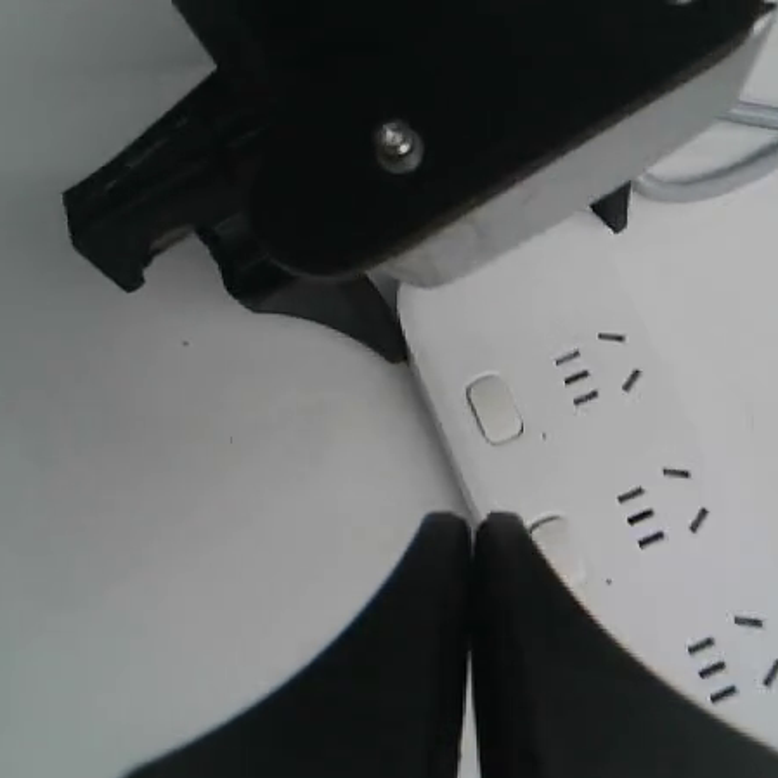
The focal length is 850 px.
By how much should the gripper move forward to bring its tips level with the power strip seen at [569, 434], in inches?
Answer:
It's 4.5 in.
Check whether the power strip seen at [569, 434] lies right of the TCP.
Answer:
Yes.
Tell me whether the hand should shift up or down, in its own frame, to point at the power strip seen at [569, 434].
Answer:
Shift down.
